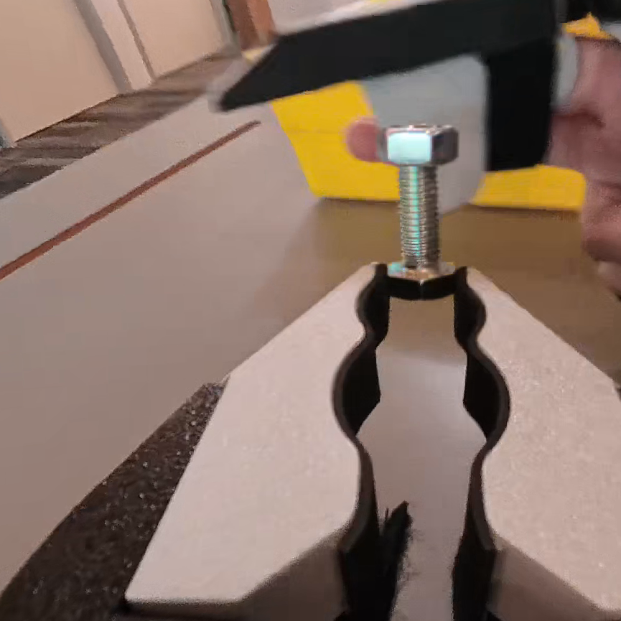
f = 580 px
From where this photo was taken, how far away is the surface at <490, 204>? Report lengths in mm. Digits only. 352
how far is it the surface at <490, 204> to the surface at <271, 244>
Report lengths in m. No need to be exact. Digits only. 0.15
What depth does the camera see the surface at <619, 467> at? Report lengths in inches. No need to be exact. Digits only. 3
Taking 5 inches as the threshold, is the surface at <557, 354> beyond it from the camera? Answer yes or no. no
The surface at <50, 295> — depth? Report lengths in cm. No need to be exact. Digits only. 43
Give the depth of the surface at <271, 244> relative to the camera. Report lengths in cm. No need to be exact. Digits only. 40
